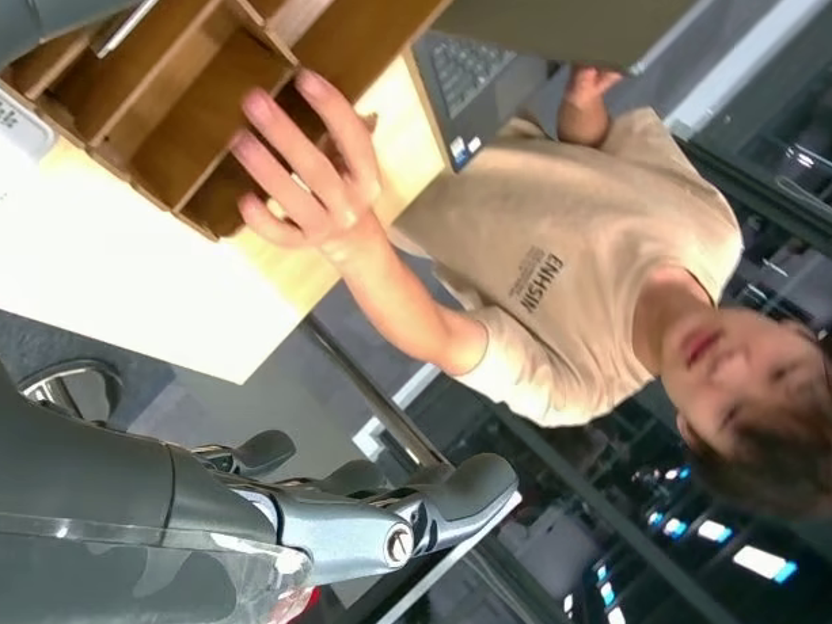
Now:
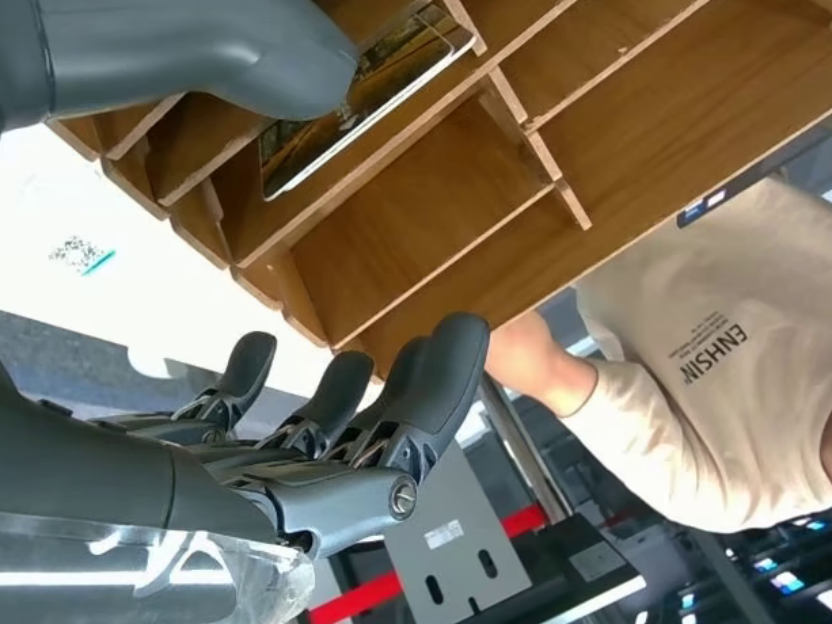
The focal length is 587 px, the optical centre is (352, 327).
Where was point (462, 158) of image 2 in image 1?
[237, 69]
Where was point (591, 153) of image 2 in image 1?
[324, 61]
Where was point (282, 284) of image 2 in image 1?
[127, 173]
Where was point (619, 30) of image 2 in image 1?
out of view
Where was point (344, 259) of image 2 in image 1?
[170, 156]
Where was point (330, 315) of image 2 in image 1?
[167, 193]
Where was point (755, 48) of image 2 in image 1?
out of view
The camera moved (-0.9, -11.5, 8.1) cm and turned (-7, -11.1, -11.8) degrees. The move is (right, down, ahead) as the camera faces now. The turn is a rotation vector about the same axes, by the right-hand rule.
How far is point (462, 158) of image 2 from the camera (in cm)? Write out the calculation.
Match in image 1: (237, 69)
Lens distortion: small
Without the rotation = (237, 69) rotated by (7, 11.1, 11.8) degrees = (413, -26)
Parallax in y = -26 - 158 = -184 px
Pixels from centre = -26 - 327 = -353 px
Depth = (focal length × move down - pixels from centre × move ahead) / parallax = (587 × (-11.5) - (-353) × 8.1) / (-184) = (-6750.5 - (-2859.3)) / (-184) = -3891.2 / (-184) = 21.1 cm
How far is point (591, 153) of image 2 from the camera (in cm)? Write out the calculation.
Match in image 1: (324, 61)
Lens distortion: small
Without the rotation = (324, 61) rotated by (7, 11.1, 11.8) degrees = (508, -25)
Parallax in y = -25 - 153 = -178 px
Pixels from centre = -25 - 327 = -352 px
Depth = (focal length × move down - pixels from centre × move ahead) / parallax = (587 × (-11.5) - (-352) × 8.1) / (-178) = (-6750.5 - (-2851.2)) / (-178) = -3899.3 / (-178) = 21.9 cm
